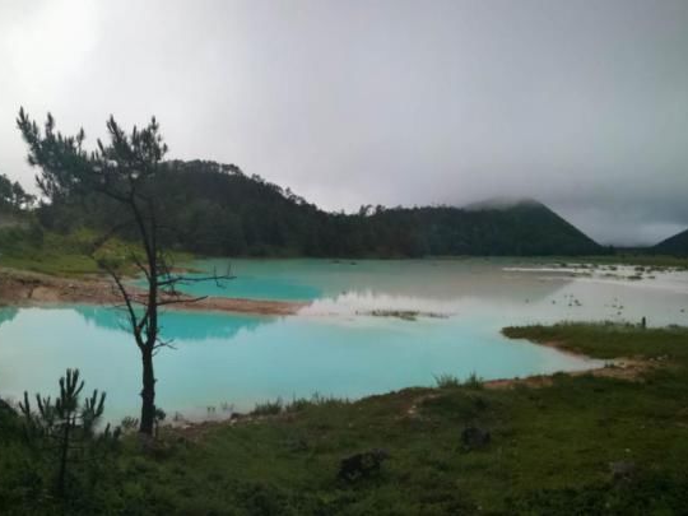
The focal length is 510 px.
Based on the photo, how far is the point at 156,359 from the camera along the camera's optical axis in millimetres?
22964

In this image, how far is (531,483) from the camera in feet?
27.5

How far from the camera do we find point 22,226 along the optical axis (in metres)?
77.5

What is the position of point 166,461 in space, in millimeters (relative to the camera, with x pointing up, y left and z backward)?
(-3756, 3277, -9337)

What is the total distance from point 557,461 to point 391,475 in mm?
3057

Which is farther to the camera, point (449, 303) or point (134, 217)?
point (449, 303)

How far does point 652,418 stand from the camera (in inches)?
502

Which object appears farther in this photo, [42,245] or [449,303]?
[42,245]

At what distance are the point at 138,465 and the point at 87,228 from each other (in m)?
8.57

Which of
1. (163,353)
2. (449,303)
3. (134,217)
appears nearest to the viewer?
(134,217)

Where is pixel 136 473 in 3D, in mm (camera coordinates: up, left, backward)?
(-3266, 3141, -7673)

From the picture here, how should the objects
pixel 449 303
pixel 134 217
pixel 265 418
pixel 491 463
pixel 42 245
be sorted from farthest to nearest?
1. pixel 42 245
2. pixel 449 303
3. pixel 265 418
4. pixel 134 217
5. pixel 491 463

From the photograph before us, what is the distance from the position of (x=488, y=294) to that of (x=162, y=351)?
37.2 m

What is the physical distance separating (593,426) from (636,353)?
556 inches

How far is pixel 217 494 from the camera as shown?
24.2 feet

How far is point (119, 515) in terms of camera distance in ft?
19.4

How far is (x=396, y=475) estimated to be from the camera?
9.01 meters

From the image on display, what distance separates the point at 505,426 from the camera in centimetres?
1253

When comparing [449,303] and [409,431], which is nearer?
[409,431]

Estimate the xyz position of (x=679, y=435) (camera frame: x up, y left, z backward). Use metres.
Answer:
(-3.67, -6.95, -10.82)

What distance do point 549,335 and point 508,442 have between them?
21.0 metres

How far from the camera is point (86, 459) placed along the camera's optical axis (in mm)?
6980

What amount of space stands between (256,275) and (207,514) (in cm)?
6330
